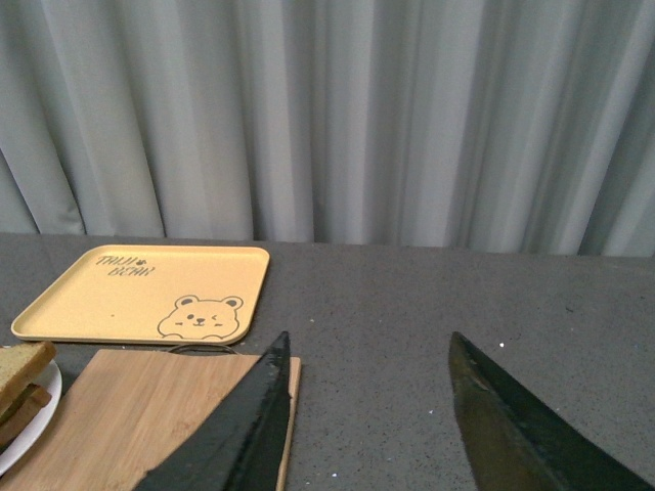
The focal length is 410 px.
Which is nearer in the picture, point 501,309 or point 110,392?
point 110,392

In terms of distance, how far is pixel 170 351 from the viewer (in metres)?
0.482

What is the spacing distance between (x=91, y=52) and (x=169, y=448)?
1.737ft

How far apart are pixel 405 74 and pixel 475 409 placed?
62.3 centimetres

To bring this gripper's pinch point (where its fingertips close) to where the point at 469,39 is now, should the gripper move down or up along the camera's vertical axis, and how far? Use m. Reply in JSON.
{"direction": "up", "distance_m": 0.313}

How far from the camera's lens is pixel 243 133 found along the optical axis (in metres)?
0.660

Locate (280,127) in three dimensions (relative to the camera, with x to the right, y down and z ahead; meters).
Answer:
(-0.074, -0.193, 0.638)

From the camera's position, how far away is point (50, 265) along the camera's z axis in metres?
0.661

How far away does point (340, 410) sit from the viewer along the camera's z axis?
41.8 cm

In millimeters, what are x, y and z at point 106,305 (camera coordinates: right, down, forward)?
(-310, 77, 568)

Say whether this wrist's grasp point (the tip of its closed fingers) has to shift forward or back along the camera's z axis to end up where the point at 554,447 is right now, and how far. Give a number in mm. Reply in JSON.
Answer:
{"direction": "back", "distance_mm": 37}

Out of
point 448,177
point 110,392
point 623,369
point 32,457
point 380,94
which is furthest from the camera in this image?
point 448,177

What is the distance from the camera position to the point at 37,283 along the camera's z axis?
61.6 centimetres

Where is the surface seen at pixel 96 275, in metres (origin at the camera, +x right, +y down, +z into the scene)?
(-0.361, 0.039, 0.632)

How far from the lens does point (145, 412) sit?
40.1 centimetres

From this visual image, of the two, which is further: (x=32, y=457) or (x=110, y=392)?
(x=110, y=392)

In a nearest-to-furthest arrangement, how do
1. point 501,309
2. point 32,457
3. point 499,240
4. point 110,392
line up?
point 32,457, point 110,392, point 501,309, point 499,240

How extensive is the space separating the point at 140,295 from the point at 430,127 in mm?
505

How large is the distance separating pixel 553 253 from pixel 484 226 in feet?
0.418

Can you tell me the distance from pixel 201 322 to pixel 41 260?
0.351m

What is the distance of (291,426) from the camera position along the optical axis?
0.393m

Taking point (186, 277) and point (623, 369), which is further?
point (186, 277)

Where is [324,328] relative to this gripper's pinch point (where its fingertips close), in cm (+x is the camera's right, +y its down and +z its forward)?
(-1.2, 7.8, 42.7)

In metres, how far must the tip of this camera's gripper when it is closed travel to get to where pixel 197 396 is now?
0.368

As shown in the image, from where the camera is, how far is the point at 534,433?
67 millimetres

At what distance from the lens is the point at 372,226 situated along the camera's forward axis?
0.731 m

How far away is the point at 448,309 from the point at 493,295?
0.271 feet
